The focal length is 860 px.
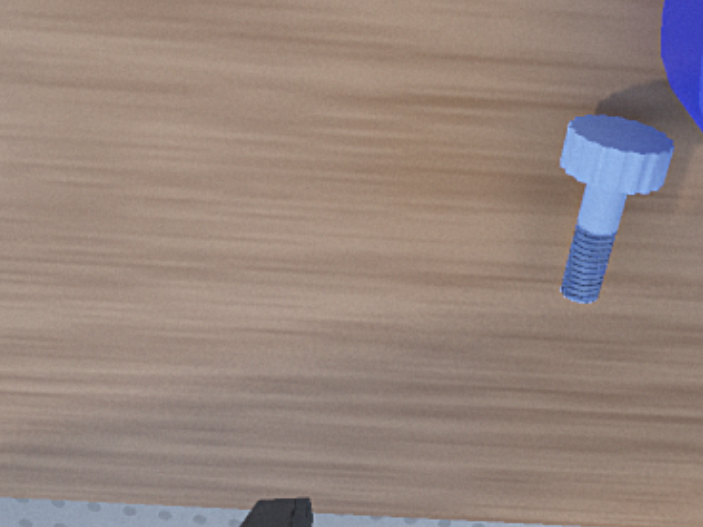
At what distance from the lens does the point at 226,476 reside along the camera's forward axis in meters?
0.212

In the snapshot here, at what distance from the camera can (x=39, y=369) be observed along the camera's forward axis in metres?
0.201

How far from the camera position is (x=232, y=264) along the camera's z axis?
0.183 meters

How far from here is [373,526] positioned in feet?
0.713

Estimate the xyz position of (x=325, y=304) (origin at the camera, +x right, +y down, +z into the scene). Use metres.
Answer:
(-0.005, 0.009, 0.185)

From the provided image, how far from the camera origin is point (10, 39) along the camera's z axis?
165 mm

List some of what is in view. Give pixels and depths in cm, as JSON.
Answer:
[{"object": "bolt", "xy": [610, 172], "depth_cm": 14.5}]

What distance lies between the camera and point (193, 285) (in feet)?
0.612

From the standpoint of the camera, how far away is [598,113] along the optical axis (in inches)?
6.27

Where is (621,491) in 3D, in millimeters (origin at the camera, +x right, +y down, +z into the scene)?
(67, 56, 203)

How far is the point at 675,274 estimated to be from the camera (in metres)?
0.173
